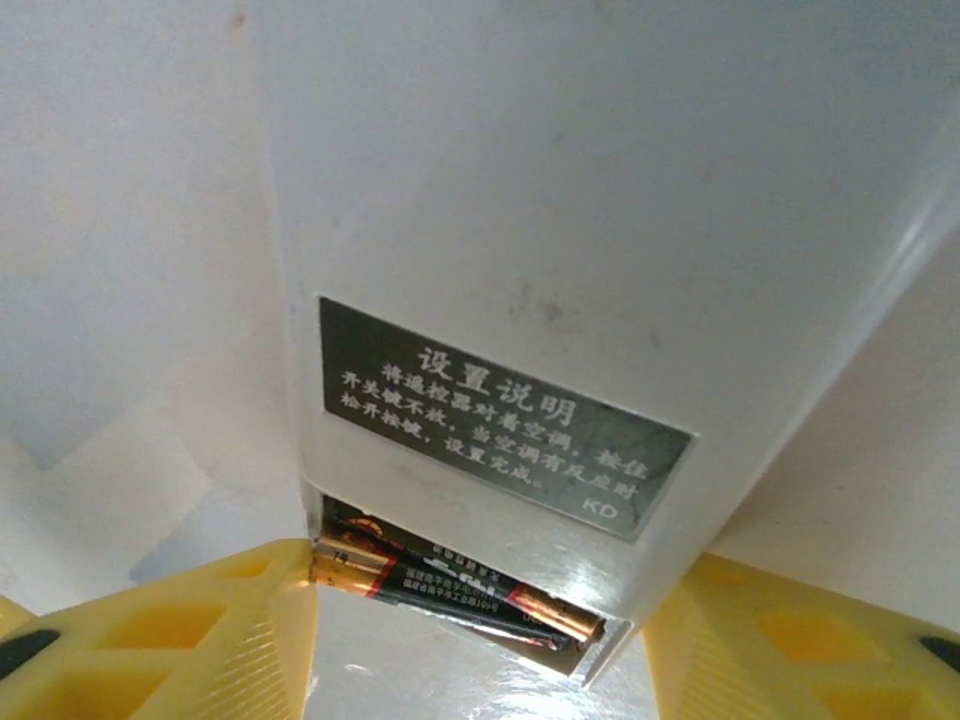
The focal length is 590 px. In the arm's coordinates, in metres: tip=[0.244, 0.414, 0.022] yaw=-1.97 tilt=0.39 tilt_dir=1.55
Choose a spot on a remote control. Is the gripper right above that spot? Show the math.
Remote control: pixel (600, 225)
Going straight down, the gripper lands at: (485, 570)
Gap right in the picture ≈ 0.013 m
Gap up in the picture ≈ 0.063 m
Picture right, in the arm's axes = (cos(yaw), sin(yaw)) = (cos(-1.97), sin(-1.97)) = (-0.389, -0.921)
Picture up, in the arm's axes = (-sin(yaw), cos(yaw)) = (0.921, -0.389)
Move = gap right × picture right + gap up × picture up = 0.013 × (-0.389, -0.921) + 0.063 × (0.921, -0.389) = (0.053, -0.036) m
Target = tip + move = (0.244, 0.414) + (0.053, -0.036) = (0.297, 0.378) m
Length of the move = √(0.053² + (-0.036)²) = 0.064 m
Lined up (within 0.02 m)? 0.064 ≥ 0.02, so no
